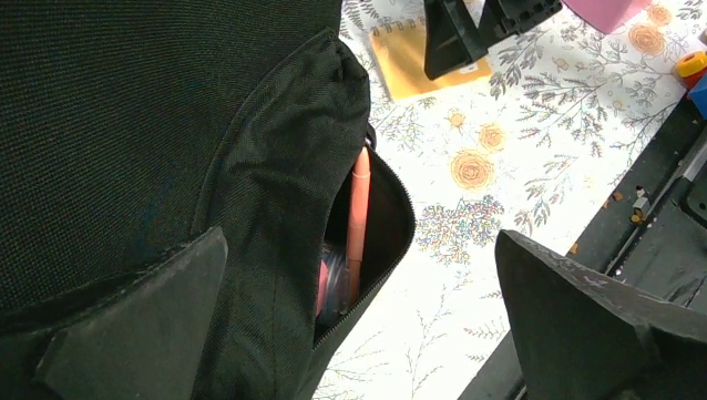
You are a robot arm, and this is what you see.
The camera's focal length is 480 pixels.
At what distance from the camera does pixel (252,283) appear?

Around 22.0 centimeters.

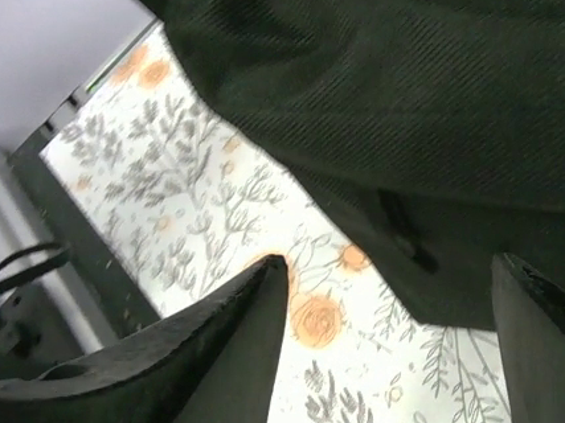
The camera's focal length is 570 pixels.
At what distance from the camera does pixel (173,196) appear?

Around 39.0 centimeters.

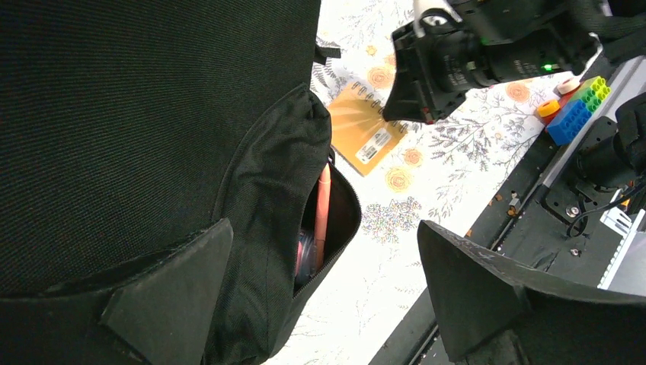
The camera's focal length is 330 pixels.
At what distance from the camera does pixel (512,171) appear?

Around 47.0 centimeters.

